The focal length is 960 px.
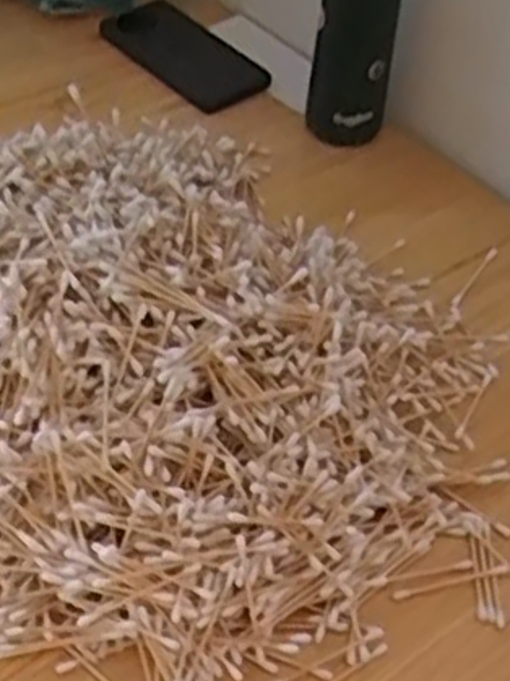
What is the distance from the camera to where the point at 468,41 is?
0.72 meters

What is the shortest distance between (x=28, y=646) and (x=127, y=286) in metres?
0.22

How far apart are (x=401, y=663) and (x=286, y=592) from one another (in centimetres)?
7.3

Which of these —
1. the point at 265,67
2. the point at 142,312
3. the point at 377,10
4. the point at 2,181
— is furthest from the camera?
the point at 265,67

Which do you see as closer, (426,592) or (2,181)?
(426,592)

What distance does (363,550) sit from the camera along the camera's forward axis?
1.745 feet

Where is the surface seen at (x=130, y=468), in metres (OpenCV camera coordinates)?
(-0.068, 0.070, 0.520)

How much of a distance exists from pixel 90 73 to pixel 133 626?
530 mm

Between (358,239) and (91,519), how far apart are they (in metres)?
0.33

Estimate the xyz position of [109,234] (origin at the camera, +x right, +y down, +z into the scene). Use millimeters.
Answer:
(-90, -64, 605)

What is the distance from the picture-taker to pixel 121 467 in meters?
0.52

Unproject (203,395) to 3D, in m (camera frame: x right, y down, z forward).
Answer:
(-0.030, 0.033, 0.570)

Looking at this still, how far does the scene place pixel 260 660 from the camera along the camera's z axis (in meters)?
0.49

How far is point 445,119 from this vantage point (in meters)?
0.78

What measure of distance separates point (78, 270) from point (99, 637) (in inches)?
8.73

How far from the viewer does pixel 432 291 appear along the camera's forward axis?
682mm

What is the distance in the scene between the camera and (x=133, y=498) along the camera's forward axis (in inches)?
20.08

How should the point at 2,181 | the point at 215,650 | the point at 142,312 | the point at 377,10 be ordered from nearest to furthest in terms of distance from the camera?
the point at 215,650 < the point at 142,312 < the point at 2,181 < the point at 377,10

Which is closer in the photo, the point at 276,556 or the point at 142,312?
the point at 276,556

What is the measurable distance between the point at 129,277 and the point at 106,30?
38.5 centimetres

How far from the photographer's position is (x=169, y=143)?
763 millimetres

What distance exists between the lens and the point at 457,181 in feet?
2.50

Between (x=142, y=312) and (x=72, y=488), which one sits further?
(x=142, y=312)
